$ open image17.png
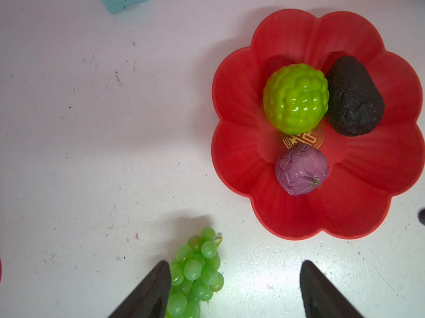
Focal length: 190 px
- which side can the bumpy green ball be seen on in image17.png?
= right
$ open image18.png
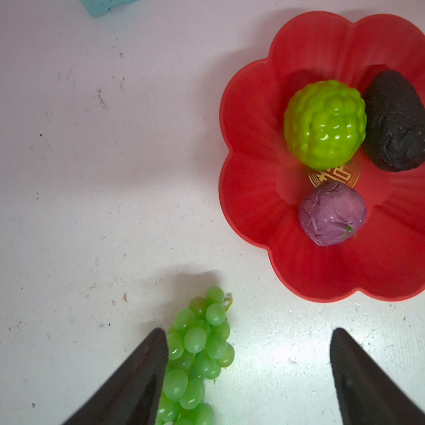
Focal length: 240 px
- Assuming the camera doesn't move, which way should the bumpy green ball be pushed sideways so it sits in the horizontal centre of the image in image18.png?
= left
